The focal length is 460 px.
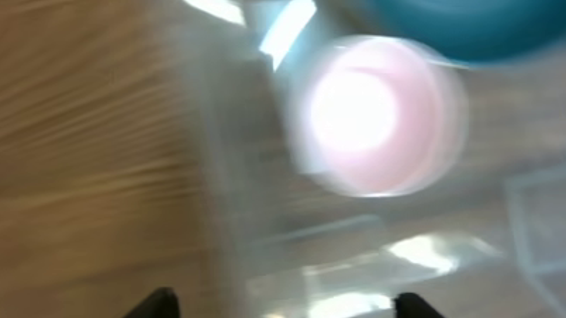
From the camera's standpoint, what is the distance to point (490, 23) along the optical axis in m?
0.281

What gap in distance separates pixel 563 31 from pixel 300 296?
0.250 m

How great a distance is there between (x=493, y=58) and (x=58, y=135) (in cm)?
29.1

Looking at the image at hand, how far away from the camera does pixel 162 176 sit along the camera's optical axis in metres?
0.335

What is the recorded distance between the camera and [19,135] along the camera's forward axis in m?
0.329

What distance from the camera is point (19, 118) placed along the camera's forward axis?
0.326 m

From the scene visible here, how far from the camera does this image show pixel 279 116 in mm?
327

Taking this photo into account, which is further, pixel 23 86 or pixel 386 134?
pixel 23 86

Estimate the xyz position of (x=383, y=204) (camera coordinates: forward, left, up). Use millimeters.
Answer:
(340, -75, -34)

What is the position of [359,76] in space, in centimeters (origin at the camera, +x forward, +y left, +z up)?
(21.7, -3.7, 3.9)

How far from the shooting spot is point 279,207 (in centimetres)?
34.1

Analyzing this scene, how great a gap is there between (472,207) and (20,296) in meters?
0.350

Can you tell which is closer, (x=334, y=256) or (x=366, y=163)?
(x=366, y=163)

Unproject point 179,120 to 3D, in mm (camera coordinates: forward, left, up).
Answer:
(328, 74, 28)

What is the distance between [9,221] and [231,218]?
16.5cm

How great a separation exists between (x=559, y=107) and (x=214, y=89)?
251 mm

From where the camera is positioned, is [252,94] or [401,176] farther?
[252,94]

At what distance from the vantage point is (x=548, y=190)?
34.0cm

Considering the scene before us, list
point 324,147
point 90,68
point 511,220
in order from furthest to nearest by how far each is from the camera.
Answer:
point 511,220 → point 90,68 → point 324,147

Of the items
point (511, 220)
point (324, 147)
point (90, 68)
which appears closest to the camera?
point (324, 147)

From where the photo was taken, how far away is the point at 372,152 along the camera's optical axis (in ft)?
0.739

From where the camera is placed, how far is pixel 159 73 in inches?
12.65

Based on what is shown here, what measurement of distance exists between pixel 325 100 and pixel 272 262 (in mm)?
171
